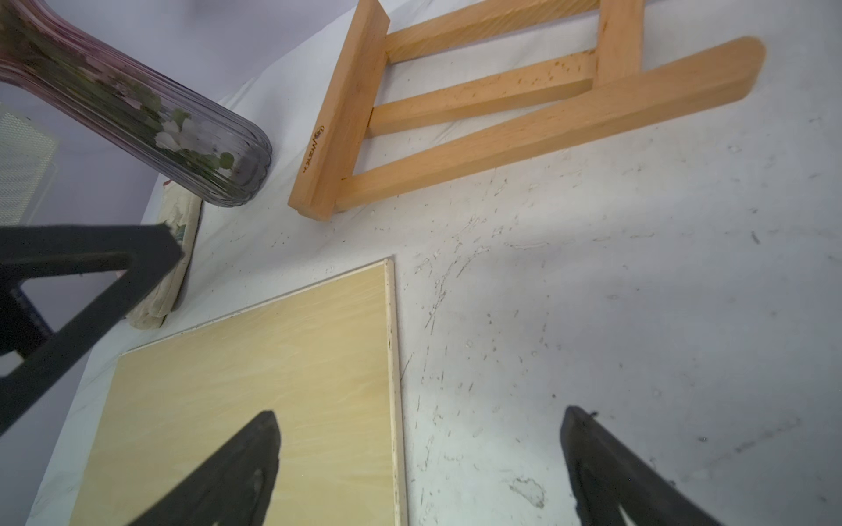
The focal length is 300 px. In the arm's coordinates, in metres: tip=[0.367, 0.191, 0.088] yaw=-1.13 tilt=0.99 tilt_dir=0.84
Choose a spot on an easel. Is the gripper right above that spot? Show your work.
Easel: pixel (621, 99)
Spot straight below the gripper: (489, 415)
Error right in the picture ≈ 0.086 m
Error up in the picture ≈ 0.124 m
Picture right, in the arm's axes = (cos(yaw), sin(yaw)) = (cos(-1.13), sin(-1.13)) = (0.427, -0.904)
Picture up, in the arm's axes = (-sin(yaw), cos(yaw)) = (0.904, 0.427)
Move = error right × picture right + error up × picture up = 0.086 × (0.427, -0.904) + 0.124 × (0.904, 0.427) = (0.149, -0.025) m
Target = tip + move = (0.367, 0.191) + (0.149, -0.025) = (0.516, 0.166) m
Length of the move = √(0.149² + (-0.025)²) = 0.151 m
Lined up (within 0.02 m)? 0.151 ≥ 0.02, so no
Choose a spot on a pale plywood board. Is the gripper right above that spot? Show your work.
Pale plywood board: pixel (302, 357)
Spot straight below the gripper: (489, 415)
Error right in the picture ≈ -0.144 m
Error up in the picture ≈ 0.034 m
Picture right, in the arm's axes = (cos(yaw), sin(yaw)) = (cos(-1.13), sin(-1.13)) = (0.427, -0.904)
Picture up, in the arm's axes = (-sin(yaw), cos(yaw)) = (0.904, 0.427)
Move = error right × picture right + error up × picture up = -0.144 × (0.427, -0.904) + 0.034 × (0.904, 0.427) = (-0.031, 0.145) m
Target = tip + move = (0.367, 0.191) + (-0.031, 0.145) = (0.336, 0.336) m
Length of the move = √((-0.031)² + 0.145²) = 0.148 m
Lined up (within 0.02 m)? 0.148 ≥ 0.02, so no
